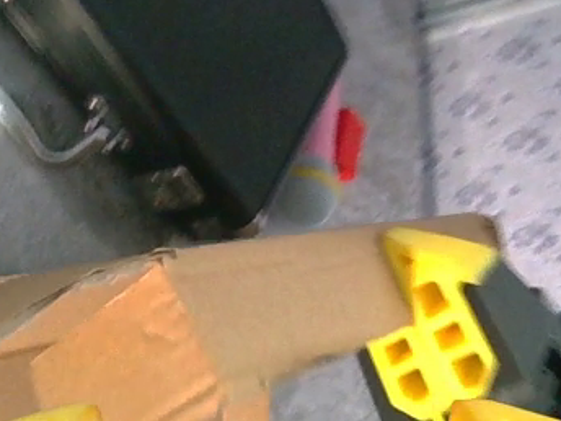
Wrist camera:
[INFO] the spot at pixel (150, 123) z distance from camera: 331 mm
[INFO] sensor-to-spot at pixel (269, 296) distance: 164 mm
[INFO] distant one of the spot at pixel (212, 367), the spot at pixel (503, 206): The spot at pixel (503, 206)
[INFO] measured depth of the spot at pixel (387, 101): 687 mm
